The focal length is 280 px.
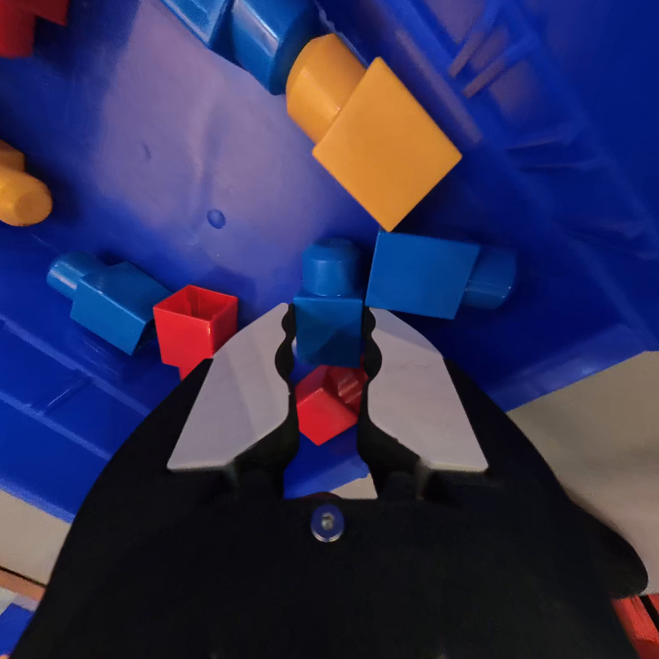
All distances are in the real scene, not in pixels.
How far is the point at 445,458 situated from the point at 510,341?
7.9 cm

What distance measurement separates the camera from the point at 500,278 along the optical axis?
0.103 meters

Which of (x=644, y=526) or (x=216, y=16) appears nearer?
(x=216, y=16)

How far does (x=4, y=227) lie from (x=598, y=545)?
442mm

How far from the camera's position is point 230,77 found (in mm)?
113

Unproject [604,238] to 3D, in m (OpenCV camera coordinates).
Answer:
(0.065, -0.022, 0.066)

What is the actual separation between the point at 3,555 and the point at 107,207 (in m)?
1.262

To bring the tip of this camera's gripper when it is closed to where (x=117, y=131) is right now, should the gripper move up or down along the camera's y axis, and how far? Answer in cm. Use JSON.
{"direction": "up", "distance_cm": 8.3}

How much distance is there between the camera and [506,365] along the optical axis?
4.43 inches

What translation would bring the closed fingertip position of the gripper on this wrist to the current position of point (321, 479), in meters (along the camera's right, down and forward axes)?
(-0.005, 0.099, 0.021)

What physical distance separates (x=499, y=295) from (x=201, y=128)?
0.476 feet

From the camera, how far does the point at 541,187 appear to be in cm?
7.1

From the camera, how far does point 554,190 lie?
2.65 inches

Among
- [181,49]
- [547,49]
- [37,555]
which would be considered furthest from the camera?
[37,555]

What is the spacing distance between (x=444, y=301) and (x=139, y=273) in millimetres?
168

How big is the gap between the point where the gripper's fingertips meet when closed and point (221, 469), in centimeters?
9.4

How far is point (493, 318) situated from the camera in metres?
0.132

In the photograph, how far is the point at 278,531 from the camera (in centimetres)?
4.8

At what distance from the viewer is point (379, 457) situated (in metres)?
0.071

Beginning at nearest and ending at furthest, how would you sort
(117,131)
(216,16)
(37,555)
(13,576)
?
(216,16) → (117,131) → (37,555) → (13,576)

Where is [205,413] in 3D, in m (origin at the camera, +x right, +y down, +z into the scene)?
(-0.033, 0.022, 0.073)

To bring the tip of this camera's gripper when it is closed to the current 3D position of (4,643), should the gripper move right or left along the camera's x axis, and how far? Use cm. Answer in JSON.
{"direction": "left", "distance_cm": 107.6}

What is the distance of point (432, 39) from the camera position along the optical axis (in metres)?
0.062

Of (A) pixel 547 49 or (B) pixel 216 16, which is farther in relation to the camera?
(B) pixel 216 16

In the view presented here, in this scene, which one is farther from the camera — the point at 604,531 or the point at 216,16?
the point at 604,531

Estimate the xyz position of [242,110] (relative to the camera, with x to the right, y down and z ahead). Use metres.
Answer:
(-0.037, -0.093, 0.118)
